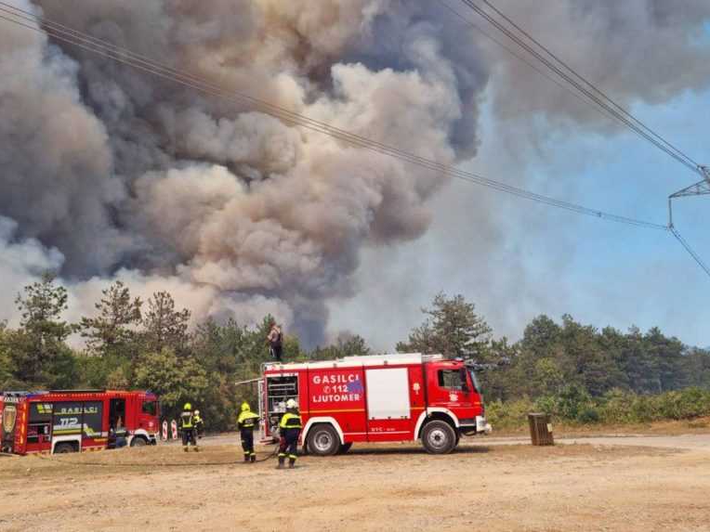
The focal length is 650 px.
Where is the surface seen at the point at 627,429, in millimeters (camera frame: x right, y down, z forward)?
(12393, 7463, 30495)

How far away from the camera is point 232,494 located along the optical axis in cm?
1205

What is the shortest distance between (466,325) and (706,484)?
51422 millimetres

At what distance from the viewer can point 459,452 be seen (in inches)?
763

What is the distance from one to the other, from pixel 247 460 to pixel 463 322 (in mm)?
46919

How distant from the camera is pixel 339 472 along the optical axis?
15179 mm

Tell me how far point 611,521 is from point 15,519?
8715mm

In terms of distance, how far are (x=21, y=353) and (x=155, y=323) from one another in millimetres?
14412

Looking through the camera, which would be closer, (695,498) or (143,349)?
(695,498)

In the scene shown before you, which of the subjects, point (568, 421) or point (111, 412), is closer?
point (111, 412)

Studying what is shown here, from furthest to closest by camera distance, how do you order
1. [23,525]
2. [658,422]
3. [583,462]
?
[658,422] > [583,462] > [23,525]

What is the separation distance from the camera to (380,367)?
63.6 ft

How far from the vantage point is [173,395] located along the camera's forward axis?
48243 mm

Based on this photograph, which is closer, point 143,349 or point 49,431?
point 49,431

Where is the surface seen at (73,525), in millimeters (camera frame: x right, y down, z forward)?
(-4045, 3748, 9226)

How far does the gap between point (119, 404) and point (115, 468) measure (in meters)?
10.5

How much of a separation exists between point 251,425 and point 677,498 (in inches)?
408

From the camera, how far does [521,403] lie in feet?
120

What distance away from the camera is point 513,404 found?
121ft

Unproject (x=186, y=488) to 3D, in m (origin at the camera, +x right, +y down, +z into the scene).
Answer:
(-3.40, 4.50, 13.04)

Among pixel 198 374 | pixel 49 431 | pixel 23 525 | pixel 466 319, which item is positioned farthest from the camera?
pixel 466 319

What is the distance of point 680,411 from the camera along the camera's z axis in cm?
3197

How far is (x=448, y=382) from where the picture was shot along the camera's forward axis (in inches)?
749
